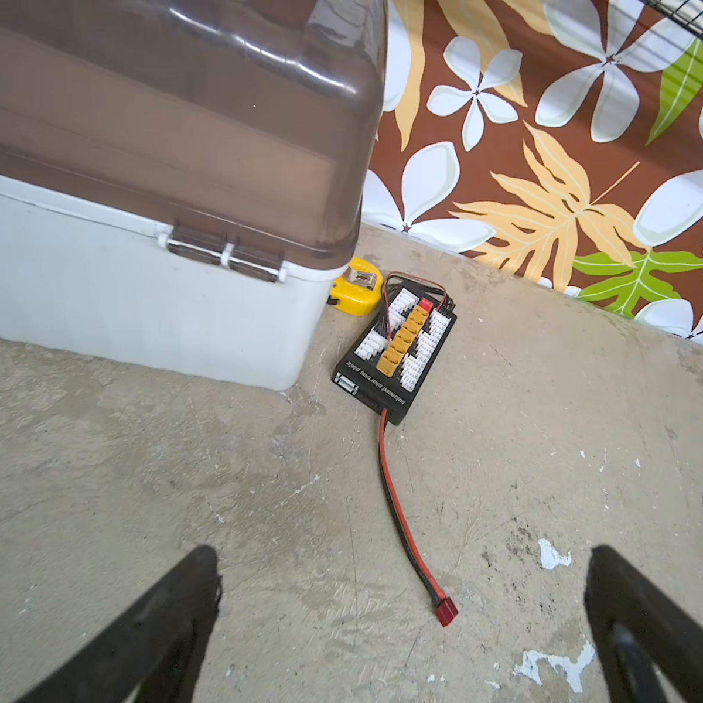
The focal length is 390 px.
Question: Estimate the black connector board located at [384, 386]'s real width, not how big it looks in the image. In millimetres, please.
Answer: approx. 66 millimetres

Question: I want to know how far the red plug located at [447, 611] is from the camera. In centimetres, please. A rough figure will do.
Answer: approx. 25 centimetres

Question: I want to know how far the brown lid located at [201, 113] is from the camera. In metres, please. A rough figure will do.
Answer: approx. 0.15 metres

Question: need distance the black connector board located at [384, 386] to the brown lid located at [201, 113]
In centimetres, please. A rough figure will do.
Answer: approx. 22 centimetres

